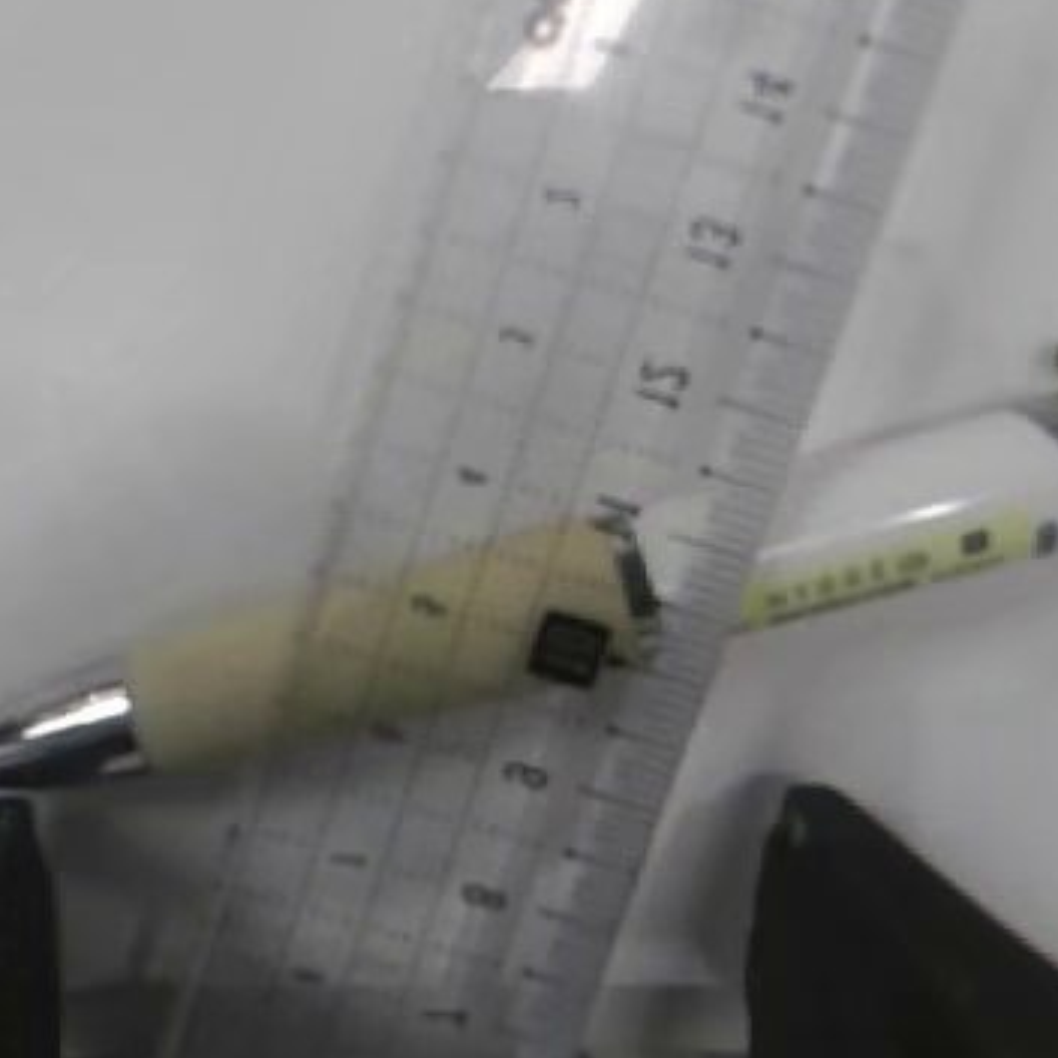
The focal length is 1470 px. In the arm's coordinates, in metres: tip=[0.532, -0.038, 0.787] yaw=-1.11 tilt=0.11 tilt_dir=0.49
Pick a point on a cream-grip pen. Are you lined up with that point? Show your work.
Cream-grip pen: at (1041, 476)
Spot straight below the gripper: (394, 835)
Error right in the picture ≈ 0.046 m
Error up in the picture ≈ 0.033 m
Picture right, in the arm's axes = (cos(yaw), sin(yaw)) = (cos(-1.11), sin(-1.11)) = (0.445, -0.896)
Picture up, in the arm's axes = (-sin(yaw), cos(yaw)) = (0.896, 0.445)
Move = error right × picture right + error up × picture up = 0.046 × (0.445, -0.896) + 0.033 × (0.896, 0.445) = (0.050, -0.027) m
New position = tip + move = (0.532, -0.038) + (0.050, -0.027) = (0.582, -0.065) m
Length of the move = √(0.050² + (-0.027)²) = 0.057 m
Lined up (within 0.02 m)? 0.057 ≥ 0.02, so no
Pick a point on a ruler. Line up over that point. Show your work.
Ruler: at (674, 130)
Spot straight below the gripper: (394, 835)
Error right in the picture ≈ 0.018 m
Error up in the picture ≈ 0.057 m
Picture right, in the arm's axes = (cos(yaw), sin(yaw)) = (cos(-1.11), sin(-1.11)) = (0.445, -0.896)
Picture up, in the arm's axes = (-sin(yaw), cos(yaw)) = (0.896, 0.445)
Move = error right × picture right + error up × picture up = 0.018 × (0.445, -0.896) + 0.057 × (0.896, 0.445) = (0.059, 0.009) m
New position = tip + move = (0.532, -0.038) + (0.059, 0.009) = (0.591, -0.029) m
Length of the move = √(0.059² + 0.009²) = 0.060 m
Lined up before the move (within 0.02 m)? 0.060 ≥ 0.02, so no
